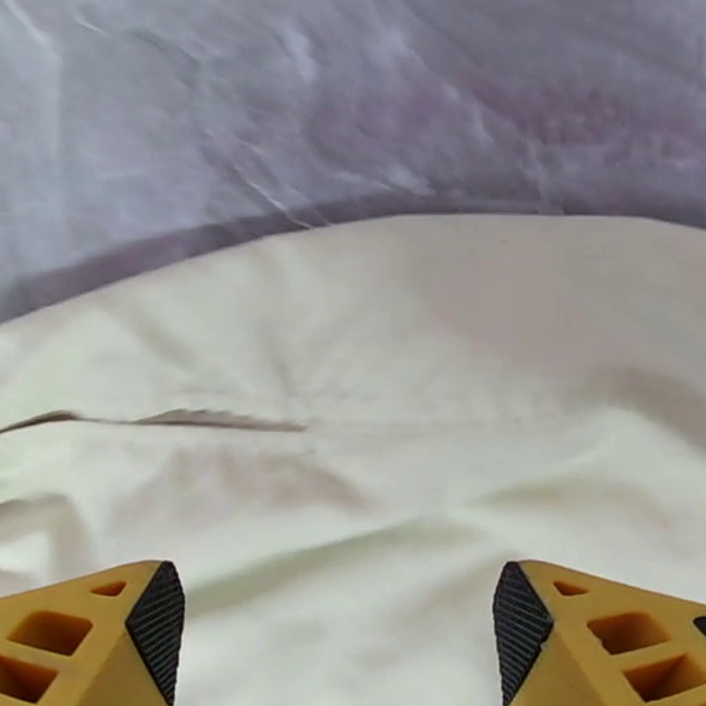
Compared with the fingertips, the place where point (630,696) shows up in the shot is lower.
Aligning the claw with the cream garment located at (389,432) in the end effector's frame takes 1 inch to the right and 1 inch down.
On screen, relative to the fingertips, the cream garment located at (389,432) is higher.
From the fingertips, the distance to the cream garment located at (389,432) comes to 3 inches.
